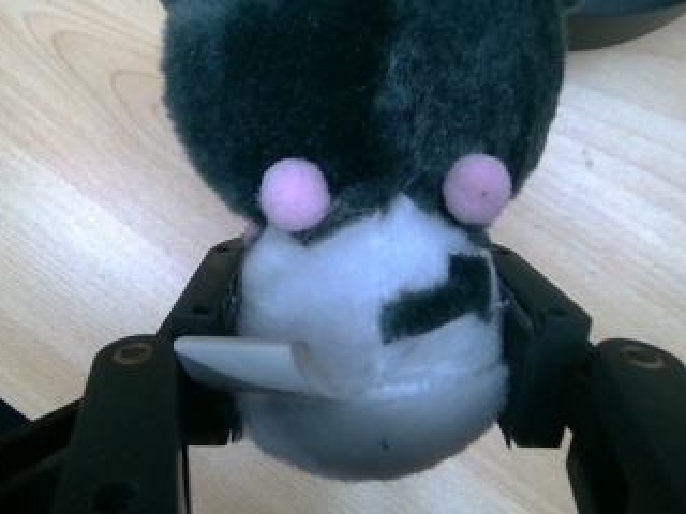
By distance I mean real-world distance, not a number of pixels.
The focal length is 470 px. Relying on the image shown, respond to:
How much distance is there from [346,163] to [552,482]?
176mm

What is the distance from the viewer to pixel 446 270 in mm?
67

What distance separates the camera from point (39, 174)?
183 millimetres

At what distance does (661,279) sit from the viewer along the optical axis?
181 millimetres

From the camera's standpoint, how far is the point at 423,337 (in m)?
0.07

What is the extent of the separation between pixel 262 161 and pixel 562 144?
151mm

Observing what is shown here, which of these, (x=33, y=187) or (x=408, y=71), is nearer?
(x=408, y=71)

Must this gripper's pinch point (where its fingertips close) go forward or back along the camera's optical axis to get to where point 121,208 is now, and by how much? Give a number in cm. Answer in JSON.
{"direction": "forward", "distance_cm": 7.0}

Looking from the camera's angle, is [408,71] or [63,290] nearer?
[408,71]

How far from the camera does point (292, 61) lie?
61mm

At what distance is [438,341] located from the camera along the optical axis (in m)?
0.07

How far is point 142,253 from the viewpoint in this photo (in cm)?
18.3

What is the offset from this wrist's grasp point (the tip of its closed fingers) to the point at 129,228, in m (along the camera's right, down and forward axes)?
(-0.089, -0.018, 0.070)

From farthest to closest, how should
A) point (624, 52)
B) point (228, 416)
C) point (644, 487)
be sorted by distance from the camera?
point (624, 52) > point (228, 416) > point (644, 487)

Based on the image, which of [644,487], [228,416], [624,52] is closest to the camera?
[644,487]

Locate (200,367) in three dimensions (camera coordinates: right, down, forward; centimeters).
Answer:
(-2.2, 1.7, 6.9)

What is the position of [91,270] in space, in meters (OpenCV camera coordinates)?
(-0.102, 0.006, 0.184)

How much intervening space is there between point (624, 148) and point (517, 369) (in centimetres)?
14.0

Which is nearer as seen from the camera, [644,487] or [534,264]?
[644,487]

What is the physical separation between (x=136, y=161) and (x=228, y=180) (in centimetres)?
13.4

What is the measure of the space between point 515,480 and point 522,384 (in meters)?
0.13

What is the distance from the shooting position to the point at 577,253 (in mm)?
181

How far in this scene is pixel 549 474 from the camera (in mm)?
184

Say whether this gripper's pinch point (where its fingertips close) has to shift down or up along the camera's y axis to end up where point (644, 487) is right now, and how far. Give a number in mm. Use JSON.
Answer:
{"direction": "down", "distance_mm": 18}

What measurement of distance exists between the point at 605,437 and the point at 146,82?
18.8cm

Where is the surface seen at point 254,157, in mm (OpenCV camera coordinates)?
(-13, -14, 65)

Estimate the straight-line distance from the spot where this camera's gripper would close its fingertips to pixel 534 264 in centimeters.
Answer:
9.8
